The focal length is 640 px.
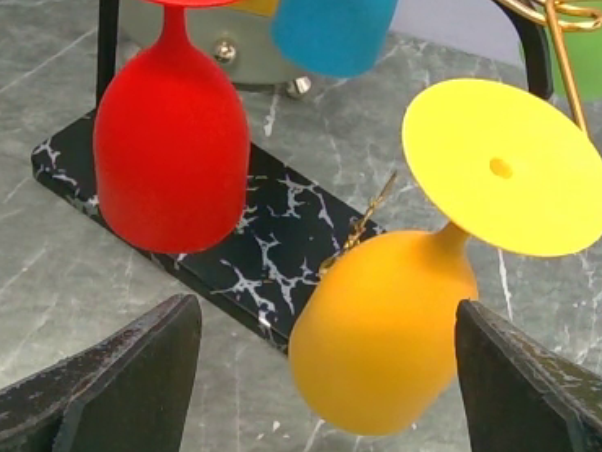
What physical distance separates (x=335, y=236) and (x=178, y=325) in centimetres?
38.4

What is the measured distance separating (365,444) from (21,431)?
387 millimetres

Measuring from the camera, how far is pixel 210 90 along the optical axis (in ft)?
0.990

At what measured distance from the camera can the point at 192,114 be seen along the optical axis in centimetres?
30.1

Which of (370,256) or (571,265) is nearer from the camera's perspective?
(370,256)

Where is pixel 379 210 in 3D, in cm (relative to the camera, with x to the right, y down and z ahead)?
(7.1, -1.4, 56.7)

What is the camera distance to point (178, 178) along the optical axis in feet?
1.048

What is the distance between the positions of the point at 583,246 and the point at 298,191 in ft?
1.159

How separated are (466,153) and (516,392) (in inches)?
4.79

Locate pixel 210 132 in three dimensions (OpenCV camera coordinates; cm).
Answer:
(-4.3, -4.5, 30.9)

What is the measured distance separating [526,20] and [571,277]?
0.350 m

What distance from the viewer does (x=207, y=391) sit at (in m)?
0.428

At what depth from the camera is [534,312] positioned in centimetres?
54.0

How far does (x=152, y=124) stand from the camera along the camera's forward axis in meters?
0.302

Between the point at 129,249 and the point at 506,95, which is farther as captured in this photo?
the point at 129,249

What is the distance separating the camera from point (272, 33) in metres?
0.458

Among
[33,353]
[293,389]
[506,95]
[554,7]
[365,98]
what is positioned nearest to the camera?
[506,95]

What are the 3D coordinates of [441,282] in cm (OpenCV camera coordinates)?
(5.8, 2.3, 25.9)

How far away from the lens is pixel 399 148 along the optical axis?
623 millimetres

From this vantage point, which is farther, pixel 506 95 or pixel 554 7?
pixel 554 7

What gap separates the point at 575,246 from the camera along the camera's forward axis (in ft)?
0.623

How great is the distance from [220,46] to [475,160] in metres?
0.388

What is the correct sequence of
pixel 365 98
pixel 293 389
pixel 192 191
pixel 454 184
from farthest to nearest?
pixel 365 98 → pixel 293 389 → pixel 192 191 → pixel 454 184
